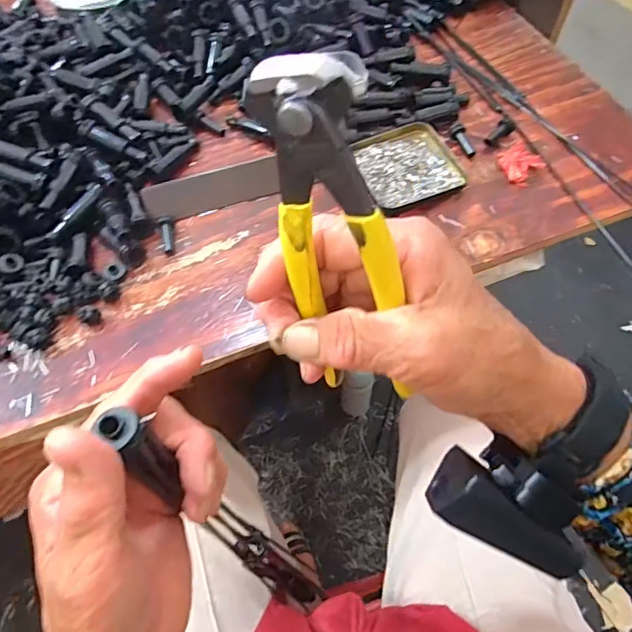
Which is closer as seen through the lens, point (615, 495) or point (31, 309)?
point (615, 495)

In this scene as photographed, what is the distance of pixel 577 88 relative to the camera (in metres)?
0.550

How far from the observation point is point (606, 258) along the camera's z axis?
49.11 inches

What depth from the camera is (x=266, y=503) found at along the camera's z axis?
1025mm

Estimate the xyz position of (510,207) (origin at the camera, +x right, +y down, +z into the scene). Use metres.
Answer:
(0.185, -0.103, 0.473)

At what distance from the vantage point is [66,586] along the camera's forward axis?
0.600 feet

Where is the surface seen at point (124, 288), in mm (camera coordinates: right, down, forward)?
(-169, -25, 440)

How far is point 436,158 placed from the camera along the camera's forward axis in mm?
505

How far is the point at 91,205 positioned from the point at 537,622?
0.527m

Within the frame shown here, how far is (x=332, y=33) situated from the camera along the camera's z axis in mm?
553

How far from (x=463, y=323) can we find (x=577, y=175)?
14.94 inches

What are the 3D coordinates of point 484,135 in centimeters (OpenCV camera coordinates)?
(17.5, -18.7, 51.2)

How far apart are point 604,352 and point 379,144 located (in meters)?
0.931

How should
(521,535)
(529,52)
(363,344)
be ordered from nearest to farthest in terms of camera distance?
(363,344), (521,535), (529,52)

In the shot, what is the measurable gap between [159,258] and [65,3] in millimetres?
443

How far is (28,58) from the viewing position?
1.703 feet

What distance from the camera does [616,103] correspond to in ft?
1.752

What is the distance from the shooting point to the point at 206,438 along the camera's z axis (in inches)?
9.15

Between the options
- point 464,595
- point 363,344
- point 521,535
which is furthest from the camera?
point 464,595

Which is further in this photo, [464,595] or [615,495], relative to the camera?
[464,595]

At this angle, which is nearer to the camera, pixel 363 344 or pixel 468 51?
pixel 363 344

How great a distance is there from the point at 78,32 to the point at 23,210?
0.283 meters

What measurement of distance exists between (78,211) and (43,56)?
0.227m
